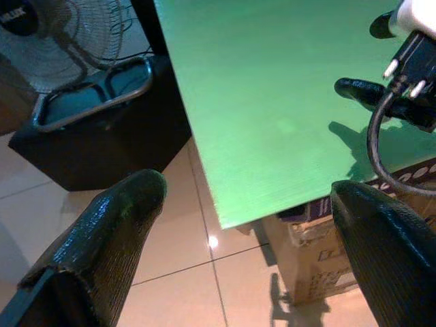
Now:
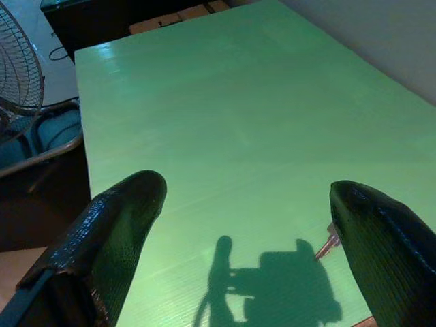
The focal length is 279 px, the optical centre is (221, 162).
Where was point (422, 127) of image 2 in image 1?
out of view
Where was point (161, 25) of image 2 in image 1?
out of view
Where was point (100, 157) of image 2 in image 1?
[183, 66]
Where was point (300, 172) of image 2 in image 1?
[360, 67]
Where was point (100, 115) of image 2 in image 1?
[179, 38]
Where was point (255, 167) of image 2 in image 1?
[318, 66]
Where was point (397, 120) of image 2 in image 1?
out of view
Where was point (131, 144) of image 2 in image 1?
[207, 56]
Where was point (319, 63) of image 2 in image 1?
out of view
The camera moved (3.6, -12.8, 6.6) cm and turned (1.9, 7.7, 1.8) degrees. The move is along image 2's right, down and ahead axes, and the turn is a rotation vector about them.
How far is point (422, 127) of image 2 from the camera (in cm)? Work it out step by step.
In image 1: out of view, so can't triangulate
Estimated depth ≈ 34.2 cm
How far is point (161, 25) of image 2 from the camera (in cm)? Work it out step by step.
In image 1: out of view, so can't triangulate
Estimated depth ≈ 80.5 cm
